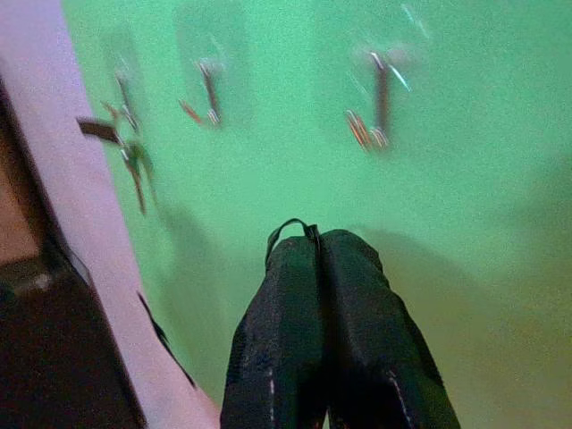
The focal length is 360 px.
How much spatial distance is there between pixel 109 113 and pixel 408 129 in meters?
0.244

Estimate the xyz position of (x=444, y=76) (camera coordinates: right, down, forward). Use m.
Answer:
(0.039, -0.033, 0.088)

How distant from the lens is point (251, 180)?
0.535 ft

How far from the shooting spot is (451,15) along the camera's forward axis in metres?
0.083

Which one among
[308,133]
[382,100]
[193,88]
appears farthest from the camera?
[193,88]

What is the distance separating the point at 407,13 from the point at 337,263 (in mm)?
64

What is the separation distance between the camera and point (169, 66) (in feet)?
0.601

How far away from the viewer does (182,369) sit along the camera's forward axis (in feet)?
1.268

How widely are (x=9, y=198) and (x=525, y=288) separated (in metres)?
0.785

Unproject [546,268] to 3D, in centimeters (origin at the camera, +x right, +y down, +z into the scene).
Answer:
(6.1, 1.4, 8.4)

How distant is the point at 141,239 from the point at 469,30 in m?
0.304

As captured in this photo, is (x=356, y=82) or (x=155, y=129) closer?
(x=356, y=82)

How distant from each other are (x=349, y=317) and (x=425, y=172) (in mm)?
53

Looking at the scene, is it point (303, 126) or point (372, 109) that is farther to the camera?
point (303, 126)

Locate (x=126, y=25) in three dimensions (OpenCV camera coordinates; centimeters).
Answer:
(-9.0, -10.5, 20.4)

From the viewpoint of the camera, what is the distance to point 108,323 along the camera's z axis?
71.3cm

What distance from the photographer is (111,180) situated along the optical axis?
326 millimetres

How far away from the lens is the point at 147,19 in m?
0.184

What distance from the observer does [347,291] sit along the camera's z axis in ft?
0.225

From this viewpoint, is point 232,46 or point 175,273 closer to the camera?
point 232,46

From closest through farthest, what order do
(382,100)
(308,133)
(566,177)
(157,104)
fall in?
(566,177)
(382,100)
(308,133)
(157,104)

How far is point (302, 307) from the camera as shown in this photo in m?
0.066

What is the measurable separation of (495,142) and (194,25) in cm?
13.2
